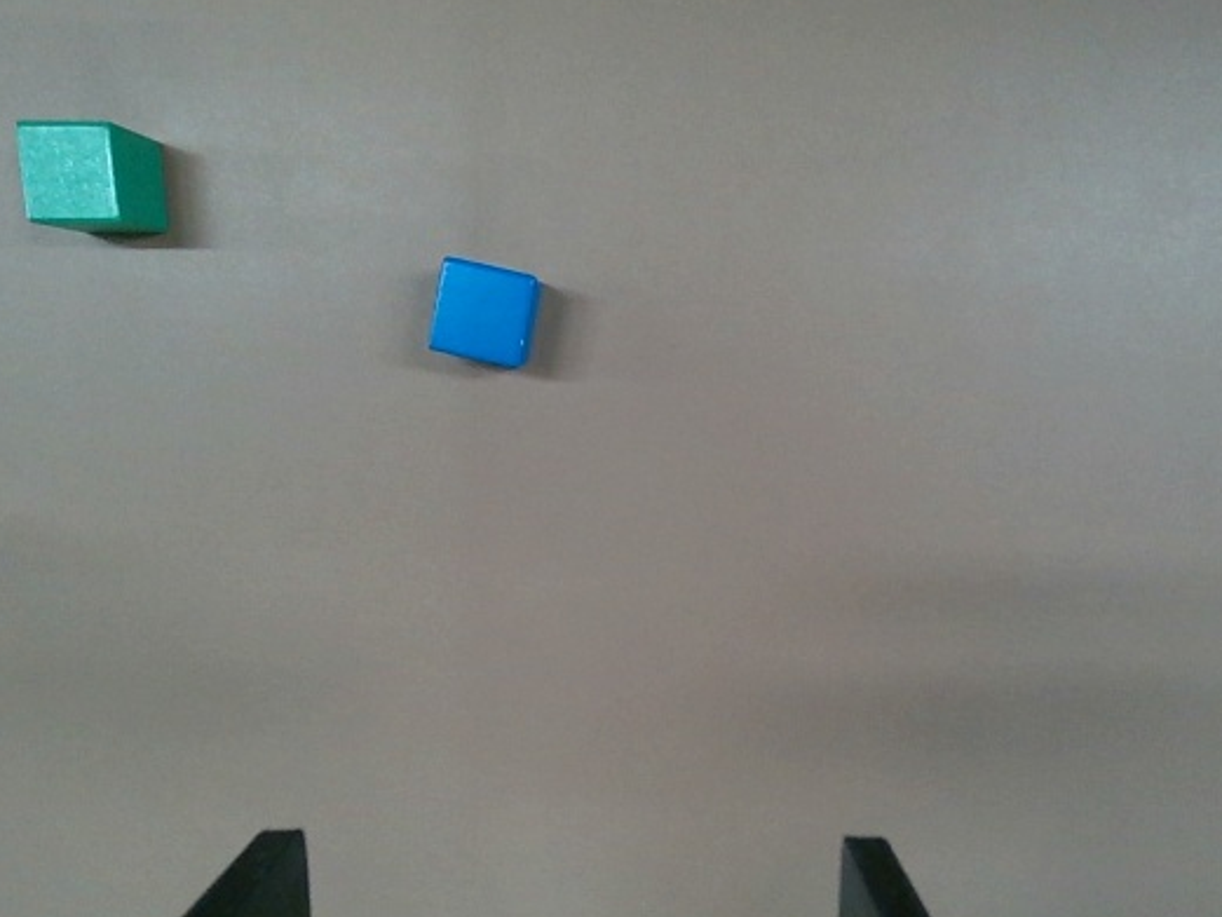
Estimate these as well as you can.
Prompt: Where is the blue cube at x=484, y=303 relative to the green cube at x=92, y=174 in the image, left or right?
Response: Right

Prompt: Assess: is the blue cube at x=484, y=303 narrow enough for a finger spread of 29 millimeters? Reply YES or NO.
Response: NO

